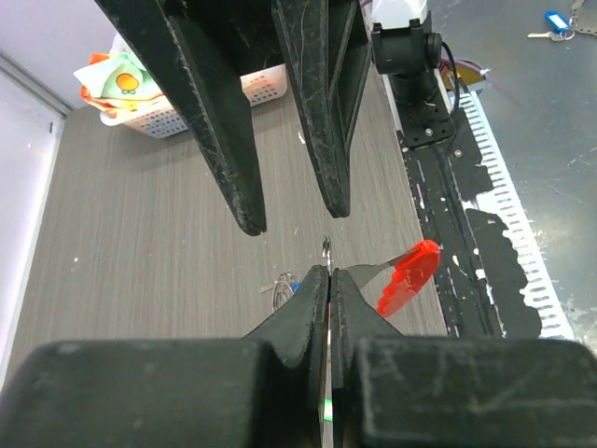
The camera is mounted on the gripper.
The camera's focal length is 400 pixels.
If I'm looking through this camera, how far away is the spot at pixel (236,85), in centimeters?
15.3

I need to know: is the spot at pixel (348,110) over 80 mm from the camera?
yes

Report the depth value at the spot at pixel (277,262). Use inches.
23.2

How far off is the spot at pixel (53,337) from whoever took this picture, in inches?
27.2

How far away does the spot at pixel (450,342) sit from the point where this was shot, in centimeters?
3.4

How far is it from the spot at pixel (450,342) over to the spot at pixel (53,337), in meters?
0.796

